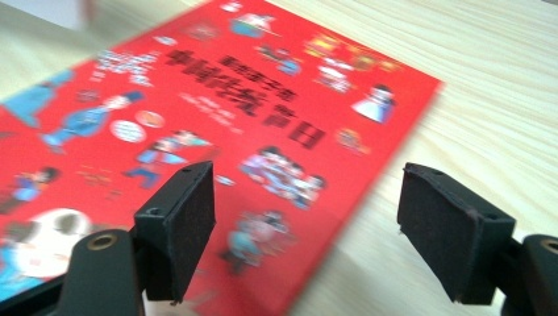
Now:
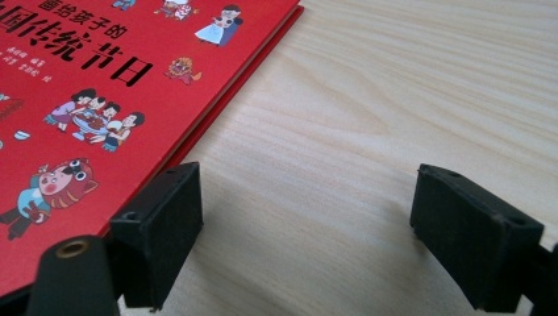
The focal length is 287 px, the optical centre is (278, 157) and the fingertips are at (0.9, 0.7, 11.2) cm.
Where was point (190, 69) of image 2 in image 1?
[356, 141]
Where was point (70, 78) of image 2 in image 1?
[256, 133]
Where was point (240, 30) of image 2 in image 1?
[395, 111]
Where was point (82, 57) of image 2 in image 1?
[263, 115]
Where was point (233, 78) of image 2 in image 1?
[392, 155]
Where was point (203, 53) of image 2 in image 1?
[365, 128]
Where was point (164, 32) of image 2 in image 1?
[328, 102]
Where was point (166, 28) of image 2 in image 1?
[329, 98]
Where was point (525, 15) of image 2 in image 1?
out of view
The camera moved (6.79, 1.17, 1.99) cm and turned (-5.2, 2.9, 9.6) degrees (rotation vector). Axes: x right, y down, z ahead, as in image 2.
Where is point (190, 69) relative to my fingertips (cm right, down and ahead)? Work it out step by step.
In image 1: (356, 141)
Lens distortion: small
Without the rotation = (356, 141) rotated by (5.2, -2.9, -9.6) degrees = (336, 104)
Parallax in x = 336 - 190 = 146 px
Pixels from centre = 336 - 278 = 58 px
Depth = (focal length * move right - pixels from centre * move ahead) / parallax = (287 * 6.79 - 58 * 1.99) / 146 = (1948.73 - 115.42) / 146 = 1833.31 / 146 = 12.6 cm
Right of the camera = (x - centre x) * depth / focal length = (190 - 278) * 12.6 / 287 = -3.9 cm
Down from the camera = (y - centre y) * depth / focal length = (69 - 157) * 12.6 / 287 = -3.9 cm
Offset = (right, down, depth) - fingertips = (-3.9, -3.9, 12.6) - (0.9, 0.7, 11.2) = (-4.8, -4.6, 1.4) cm
Between the fingers? no
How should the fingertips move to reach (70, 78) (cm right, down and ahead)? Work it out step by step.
In image 1: (256, 133)
Lens distortion: small
Without the rotation = (256, 133) rotated by (5.2, -2.9, -9.6) degrees = (235, 112)
Parallax in x = 235 - 70 = 165 px
Pixels from centre = 235 - 278 = -43 px
Depth = (focal length * move right - pixels from centre * move ahead) / parallax = (287 * 6.79 - (-43) * 1.99) / 165 = (1948.73 - (-85.57)) / 165 = 2034.3 / 165 = 12.3 cm
Right of the camera = (x - centre x) * depth / focal length = (70 - 278) * 12.3 / 287 = -8.9 cm
Down from the camera = (y - centre y) * depth / focal length = (78 - 157) * 12.3 / 287 = -3.4 cm
Offset = (right, down, depth) - fingertips = (-8.9, -3.4, 12.3) - (0.9, 0.7, 11.2) = (-9.8, -4.1, 1.1) cm
Between the fingers? no
